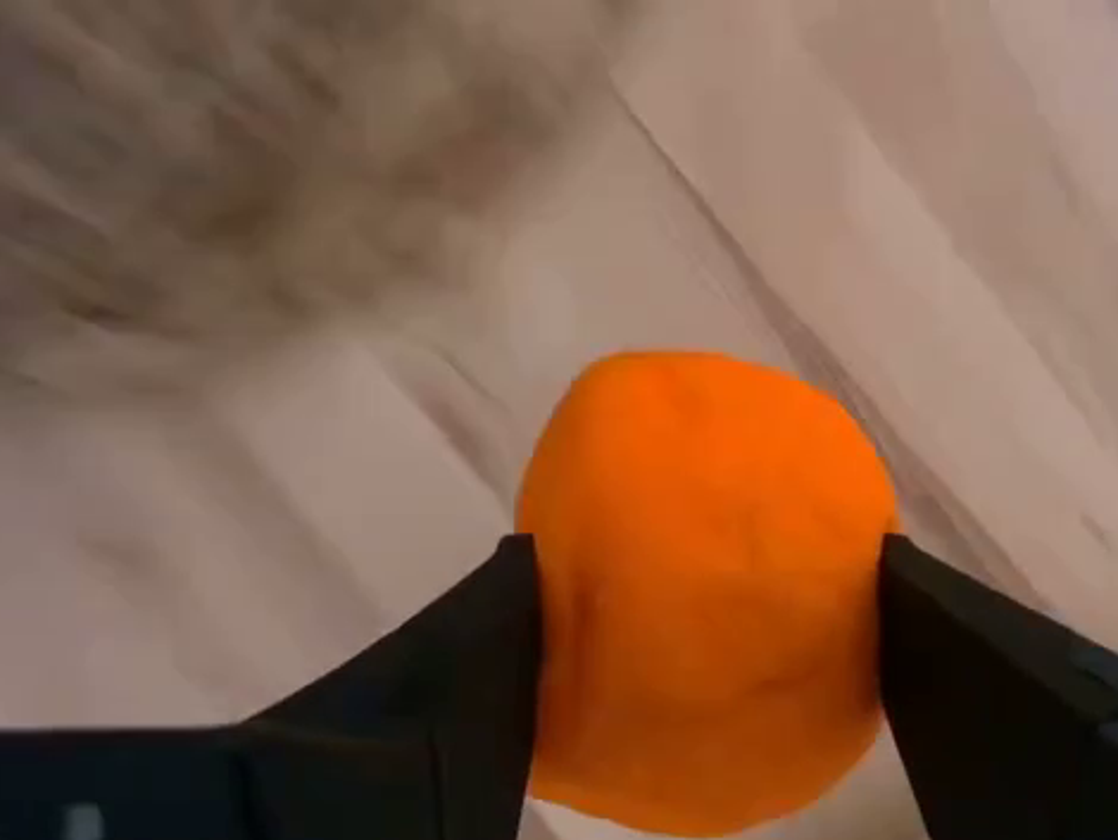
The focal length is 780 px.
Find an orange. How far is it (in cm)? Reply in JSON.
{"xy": [707, 510], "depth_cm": 9.2}
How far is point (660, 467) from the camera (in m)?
0.094
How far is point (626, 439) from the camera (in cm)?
9.7
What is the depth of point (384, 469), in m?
0.203
